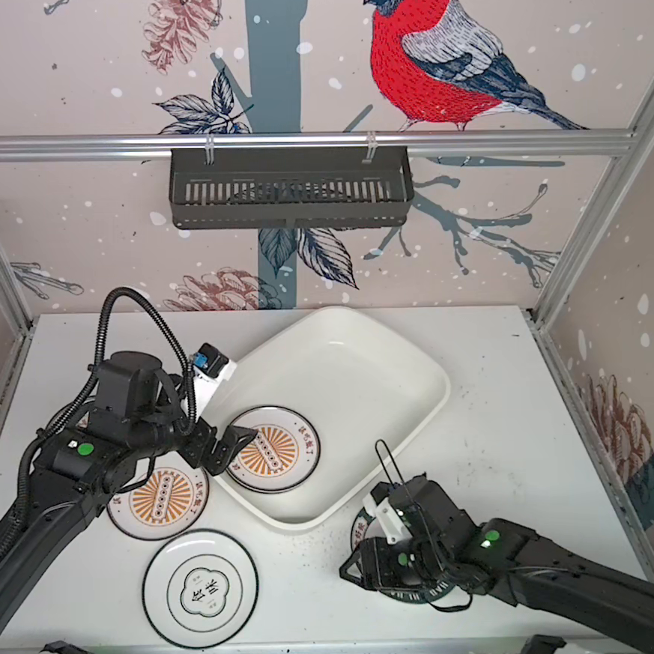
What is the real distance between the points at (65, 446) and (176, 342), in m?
0.174
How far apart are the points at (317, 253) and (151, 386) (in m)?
0.675
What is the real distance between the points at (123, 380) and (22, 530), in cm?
16.9
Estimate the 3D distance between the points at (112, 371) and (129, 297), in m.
0.094
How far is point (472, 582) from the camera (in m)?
0.601
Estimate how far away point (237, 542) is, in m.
0.890
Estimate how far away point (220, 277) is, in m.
1.205
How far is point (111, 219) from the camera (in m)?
1.092
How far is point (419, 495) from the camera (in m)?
0.655
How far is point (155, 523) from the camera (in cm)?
92.3
